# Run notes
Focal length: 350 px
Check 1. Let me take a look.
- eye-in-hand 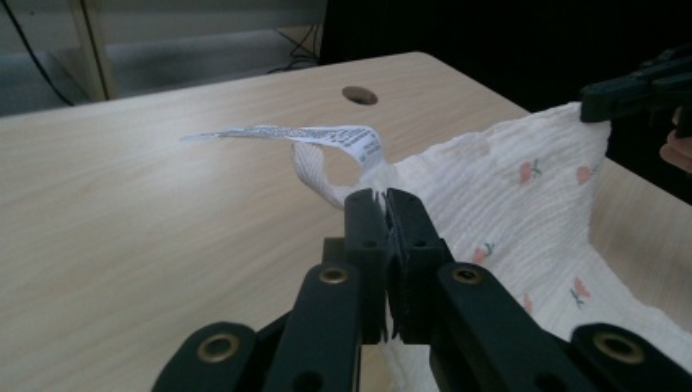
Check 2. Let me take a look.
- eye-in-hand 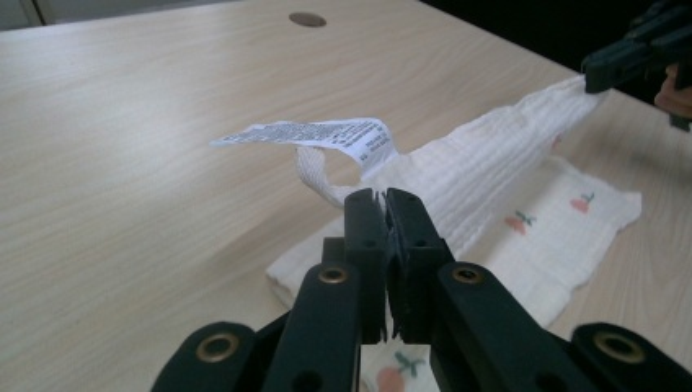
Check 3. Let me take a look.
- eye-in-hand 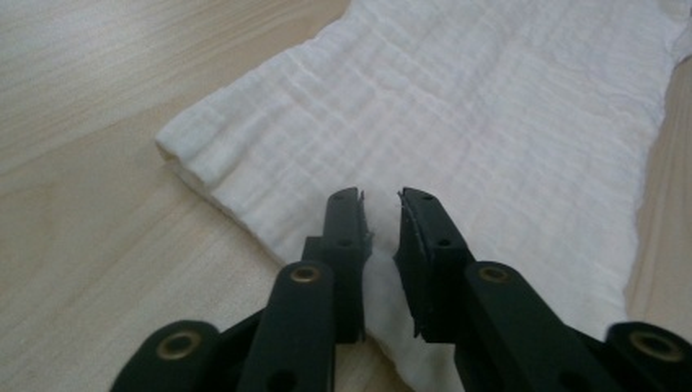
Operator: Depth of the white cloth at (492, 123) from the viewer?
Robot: 13.3 centimetres
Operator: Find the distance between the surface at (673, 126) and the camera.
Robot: 17.1 centimetres
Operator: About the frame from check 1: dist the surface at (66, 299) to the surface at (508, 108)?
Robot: 57.9 centimetres
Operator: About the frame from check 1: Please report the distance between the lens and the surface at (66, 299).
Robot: 20.3 centimetres
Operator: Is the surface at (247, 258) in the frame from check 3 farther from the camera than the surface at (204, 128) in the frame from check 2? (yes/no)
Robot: No
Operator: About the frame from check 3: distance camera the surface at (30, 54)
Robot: 12.6 centimetres
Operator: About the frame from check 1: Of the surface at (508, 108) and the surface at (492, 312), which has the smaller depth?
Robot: The surface at (492, 312)
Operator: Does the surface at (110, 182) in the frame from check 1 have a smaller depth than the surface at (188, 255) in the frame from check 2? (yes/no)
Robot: No
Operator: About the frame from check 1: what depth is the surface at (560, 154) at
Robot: 24.5 centimetres
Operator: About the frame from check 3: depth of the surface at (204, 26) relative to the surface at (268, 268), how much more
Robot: 5.7 centimetres
